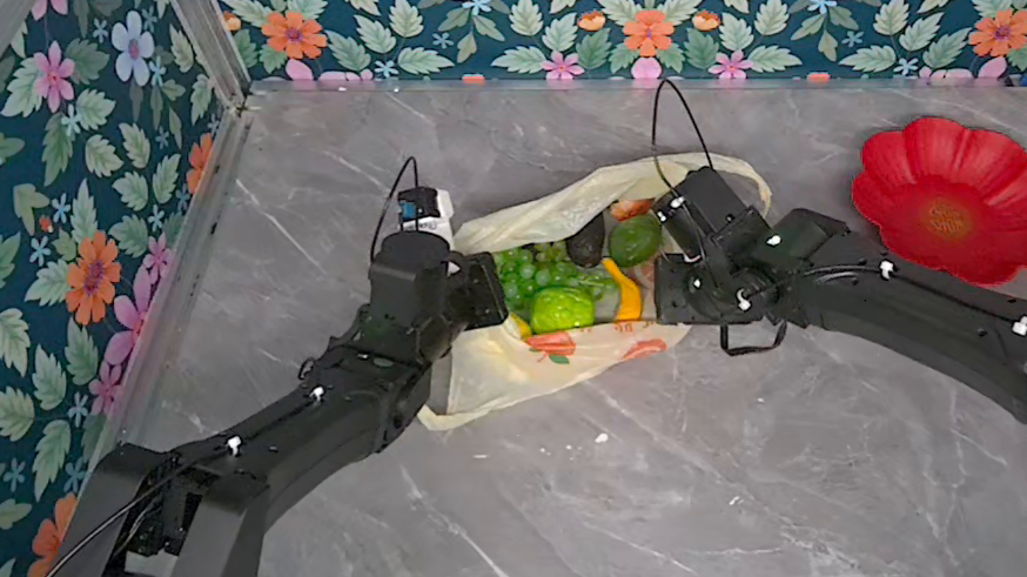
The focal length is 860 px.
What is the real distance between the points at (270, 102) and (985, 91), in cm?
102.9
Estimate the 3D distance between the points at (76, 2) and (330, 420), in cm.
62.0
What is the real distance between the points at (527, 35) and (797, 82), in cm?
40.3
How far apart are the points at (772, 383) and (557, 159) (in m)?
0.410
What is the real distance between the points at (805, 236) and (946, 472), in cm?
41.0
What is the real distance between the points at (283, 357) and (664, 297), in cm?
46.0
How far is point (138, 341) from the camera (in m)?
1.033
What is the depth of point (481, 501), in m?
0.876
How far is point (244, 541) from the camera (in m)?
0.461
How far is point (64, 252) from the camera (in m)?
0.904
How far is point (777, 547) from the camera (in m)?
0.842
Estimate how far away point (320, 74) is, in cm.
125.9
